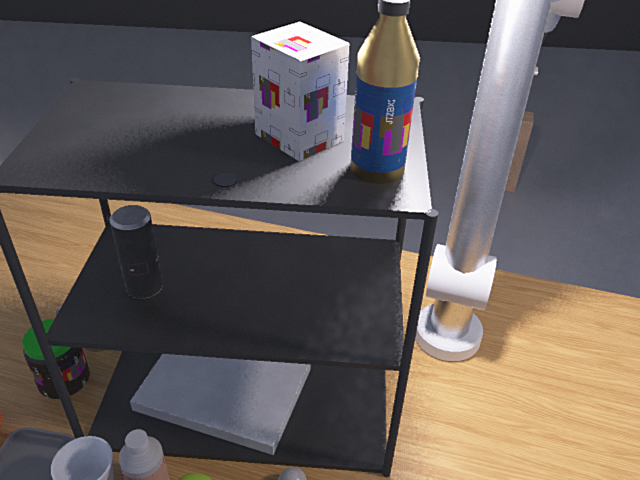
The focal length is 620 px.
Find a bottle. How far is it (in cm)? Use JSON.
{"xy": [142, 458], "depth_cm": 87.1}
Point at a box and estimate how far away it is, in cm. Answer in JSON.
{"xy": [223, 397], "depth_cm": 103.8}
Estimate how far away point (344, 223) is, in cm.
251.4
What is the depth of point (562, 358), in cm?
116.9
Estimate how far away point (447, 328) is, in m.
1.138
